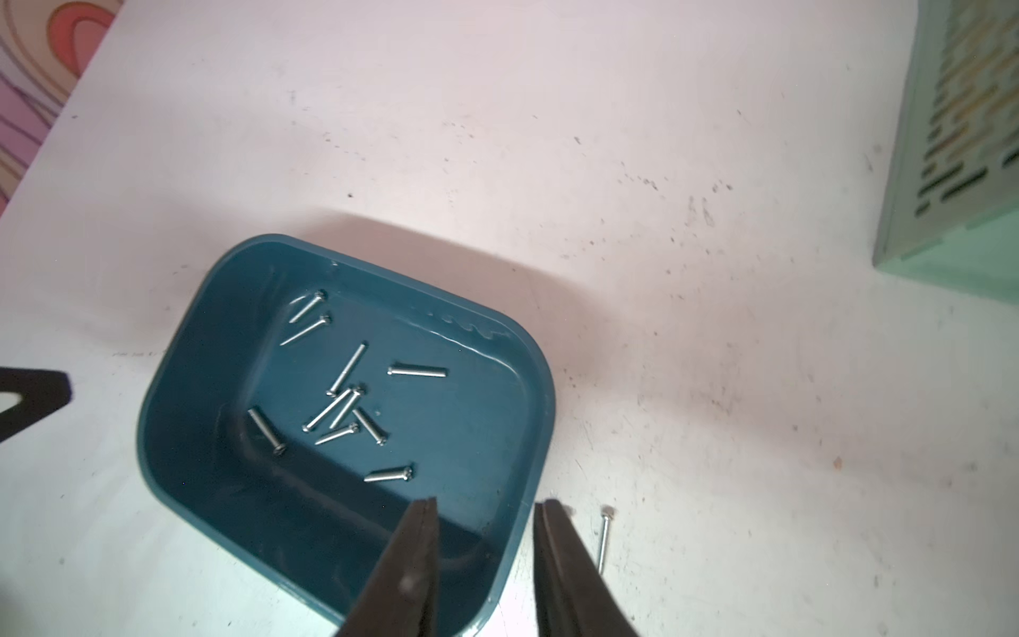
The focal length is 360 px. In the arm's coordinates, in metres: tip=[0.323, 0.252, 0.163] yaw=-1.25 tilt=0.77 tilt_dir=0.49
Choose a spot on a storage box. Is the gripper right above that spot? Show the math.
Storage box: pixel (182, 442)
Going straight down, the gripper lands at: (524, 478)
Gap right in the picture ≈ -0.234 m
Gap up in the picture ≈ 0.012 m
Picture right, in the arm's axes = (cos(yaw), sin(yaw)) = (cos(-1.25), sin(-1.25)) = (0.315, -0.949)
Picture up, in the arm's axes = (-sin(yaw), cos(yaw)) = (0.949, 0.315)
Move = gap right * picture right + gap up * picture up = -0.234 * (0.315, -0.949) + 0.012 * (0.949, 0.315) = (-0.062, 0.226) m
New position = tip + move = (0.323, 0.252) + (-0.062, 0.226) = (0.261, 0.478) m
Length of the move = sqrt((-0.062)^2 + 0.226^2) = 0.234 m
Lined up (within 0.02 m)? 0.234 >= 0.02, so no
